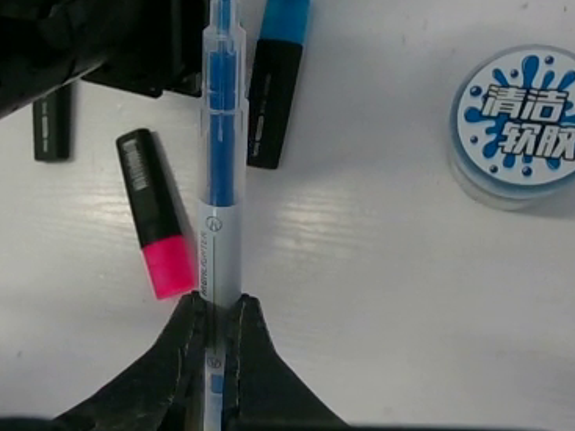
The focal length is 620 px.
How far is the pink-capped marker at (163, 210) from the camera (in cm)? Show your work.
True size ~ 3.1 cm
Edge pixels: (133, 220), (181, 205)
Size in pixels = sqrt((181 - 133)**2 + (220 - 205)**2) = 50 px
Distance = focal length * true size / size in pixels = 620 * 3.1 / 50 = 38.4 cm
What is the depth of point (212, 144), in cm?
12.2
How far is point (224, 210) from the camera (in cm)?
12.8
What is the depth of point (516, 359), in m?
0.32
